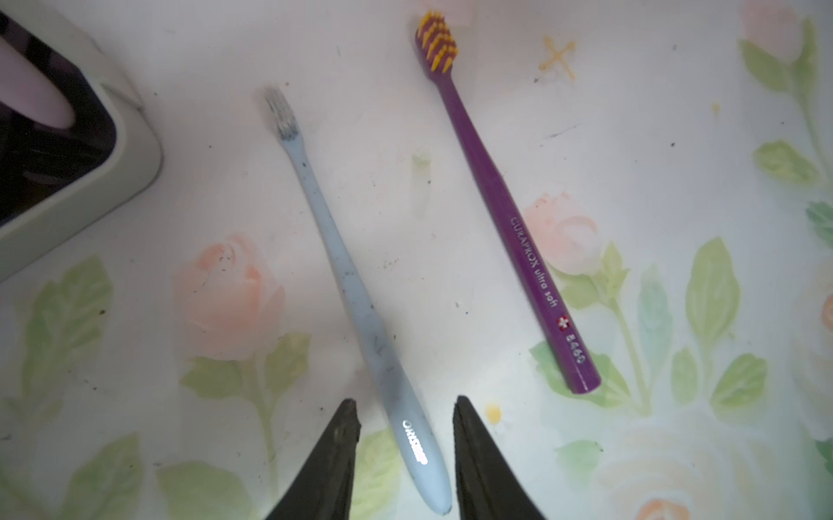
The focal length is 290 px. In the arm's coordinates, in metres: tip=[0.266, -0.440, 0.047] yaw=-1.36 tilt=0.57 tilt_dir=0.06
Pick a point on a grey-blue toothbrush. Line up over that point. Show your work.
Grey-blue toothbrush: pixel (406, 416)
Spot straight below the gripper: (399, 379)
Offset right in the picture: about 0.003 m
Offset up in the picture: about -0.015 m
Picture right, in the arm's axes = (cos(yaw), sin(yaw)) = (cos(-1.36), sin(-1.36)) = (0.209, -0.978)
Picture up, in the arm's axes = (-sin(yaw), cos(yaw)) = (0.978, 0.209)
Move = offset right * picture right + offset up * picture up = 0.003 * (0.209, -0.978) + (-0.015) * (0.978, 0.209) = (-0.014, -0.006) m
Goal = tip + move = (0.266, -0.440) + (-0.014, -0.006) = (0.252, -0.446) m
Distance to move = sqrt((-0.014)^2 + (-0.006)^2) = 0.015 m
Lined up already (within 0.02 m)? 0.015 < 0.02, so yes
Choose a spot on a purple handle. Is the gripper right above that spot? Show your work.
Purple handle: pixel (582, 378)
Spot straight below the gripper: (399, 379)
Offset right in the picture: about 0.083 m
Offset up in the picture: about 0.001 m
Picture right, in the arm's axes = (cos(yaw), sin(yaw)) = (cos(-1.36), sin(-1.36)) = (0.209, -0.978)
Picture up, in the arm's axes = (-sin(yaw), cos(yaw)) = (0.978, 0.209)
Move = offset right * picture right + offset up * picture up = 0.083 * (0.209, -0.978) + 0.001 * (0.978, 0.209) = (0.018, -0.081) m
Goal = tip + move = (0.266, -0.440) + (0.018, -0.081) = (0.284, -0.521) m
Distance to move = sqrt(0.018^2 + (-0.081)^2) = 0.083 m
Lined up (within 0.02 m)? 0.083 >= 0.02, so no
